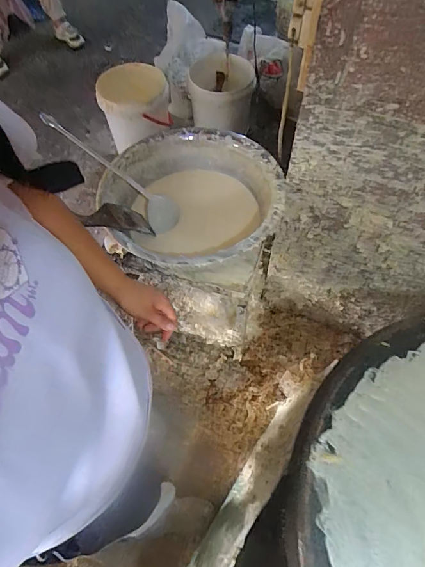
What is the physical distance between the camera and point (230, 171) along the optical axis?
975mm

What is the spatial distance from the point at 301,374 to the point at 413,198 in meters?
0.54

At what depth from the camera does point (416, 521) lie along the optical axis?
1.537ft

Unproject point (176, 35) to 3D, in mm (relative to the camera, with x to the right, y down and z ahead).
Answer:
(-173, -1205, 1836)

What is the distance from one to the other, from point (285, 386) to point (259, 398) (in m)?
0.11

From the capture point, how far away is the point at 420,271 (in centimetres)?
89.3

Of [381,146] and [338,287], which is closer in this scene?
[381,146]

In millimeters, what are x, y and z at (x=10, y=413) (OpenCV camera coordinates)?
(-124, 80, 233)

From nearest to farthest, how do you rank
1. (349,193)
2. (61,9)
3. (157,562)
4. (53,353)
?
(53,353) < (349,193) < (157,562) < (61,9)

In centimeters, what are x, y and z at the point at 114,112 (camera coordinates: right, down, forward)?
(-37.9, -66.6, 146.9)

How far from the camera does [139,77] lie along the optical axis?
1530 mm

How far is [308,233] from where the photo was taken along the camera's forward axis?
96.3cm

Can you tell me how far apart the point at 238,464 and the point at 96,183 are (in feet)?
2.94

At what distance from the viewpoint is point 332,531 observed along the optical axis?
0.47 m

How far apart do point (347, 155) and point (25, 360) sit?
69.2cm

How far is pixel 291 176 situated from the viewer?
0.84 metres

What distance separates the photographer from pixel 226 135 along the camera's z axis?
3.099ft

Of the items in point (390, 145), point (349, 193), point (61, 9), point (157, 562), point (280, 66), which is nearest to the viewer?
point (390, 145)

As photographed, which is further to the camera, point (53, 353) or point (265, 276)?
point (265, 276)

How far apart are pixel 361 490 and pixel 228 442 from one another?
74.6cm

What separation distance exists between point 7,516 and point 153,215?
74.6 centimetres

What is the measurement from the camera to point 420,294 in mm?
963
